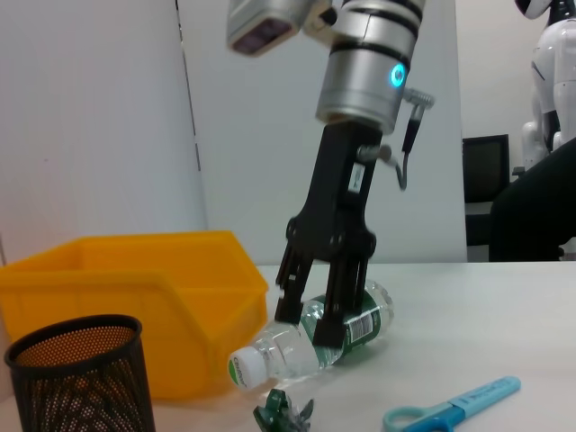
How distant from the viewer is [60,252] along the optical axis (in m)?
0.571

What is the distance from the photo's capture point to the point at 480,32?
2320 millimetres

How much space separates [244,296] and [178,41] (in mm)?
456

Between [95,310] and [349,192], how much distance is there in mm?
236

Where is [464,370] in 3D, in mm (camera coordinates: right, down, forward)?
(151, 126, 459)

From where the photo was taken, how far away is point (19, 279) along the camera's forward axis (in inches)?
18.55

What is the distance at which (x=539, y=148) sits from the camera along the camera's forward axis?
1915 mm

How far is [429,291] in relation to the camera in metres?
0.654

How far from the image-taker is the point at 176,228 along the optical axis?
80.3 cm

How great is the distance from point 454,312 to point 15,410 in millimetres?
430

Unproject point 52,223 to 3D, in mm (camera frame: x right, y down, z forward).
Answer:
(-237, 5, 571)

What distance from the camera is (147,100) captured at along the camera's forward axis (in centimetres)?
74.1

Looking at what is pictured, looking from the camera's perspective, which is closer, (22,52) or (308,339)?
(308,339)

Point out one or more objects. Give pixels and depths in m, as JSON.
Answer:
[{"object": "trash can", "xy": [136, 307], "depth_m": 0.438}, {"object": "bottle", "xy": [271, 346], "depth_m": 0.446}]

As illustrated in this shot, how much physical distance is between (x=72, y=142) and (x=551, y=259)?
918 millimetres

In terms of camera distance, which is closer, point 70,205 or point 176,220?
point 70,205

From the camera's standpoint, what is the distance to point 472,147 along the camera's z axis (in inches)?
91.23
